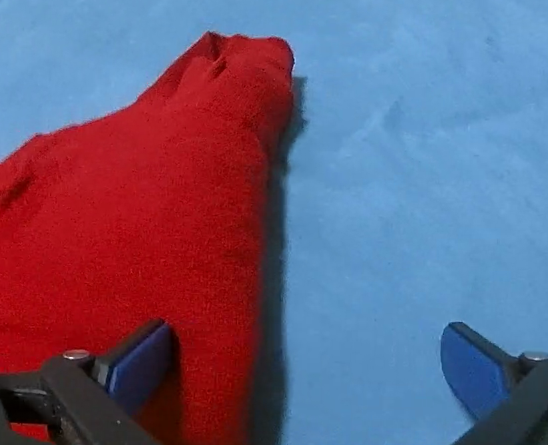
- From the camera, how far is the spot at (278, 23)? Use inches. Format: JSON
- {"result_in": 12.4}
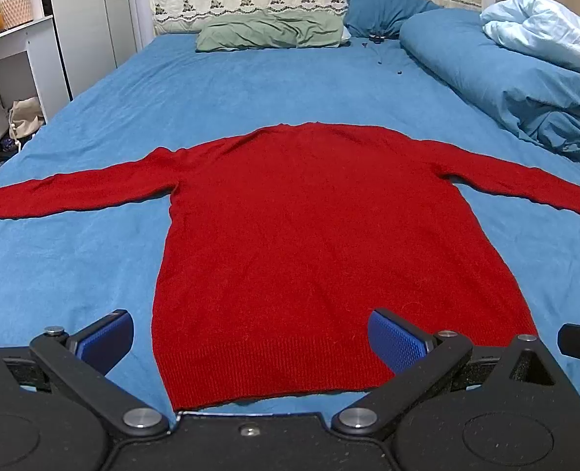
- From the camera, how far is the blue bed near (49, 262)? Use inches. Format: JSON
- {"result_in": 13.0}
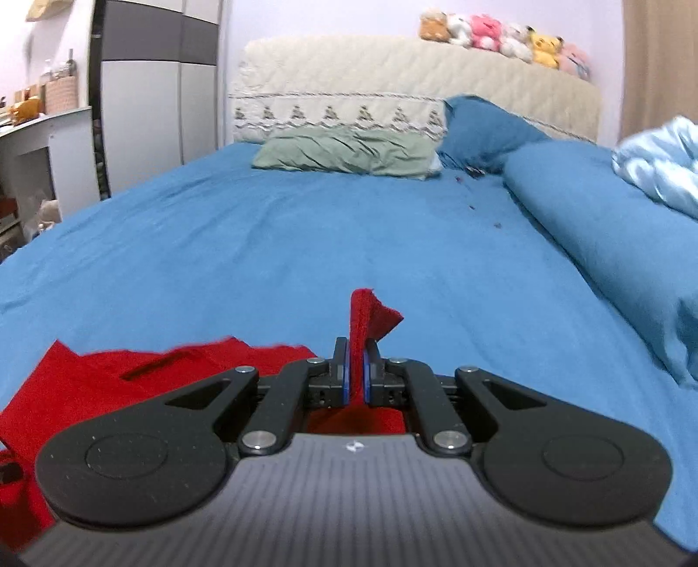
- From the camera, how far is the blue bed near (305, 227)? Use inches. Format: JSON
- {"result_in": 22.6}
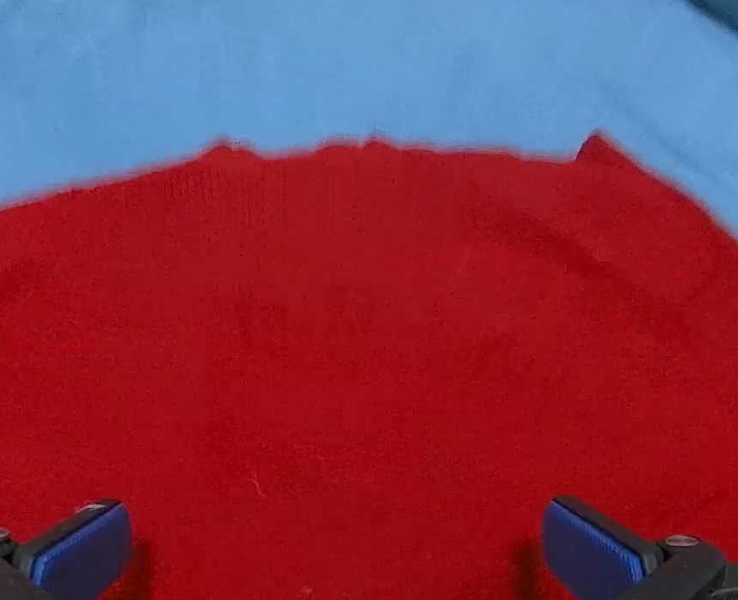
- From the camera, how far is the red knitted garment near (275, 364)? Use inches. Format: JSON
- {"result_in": 8.0}
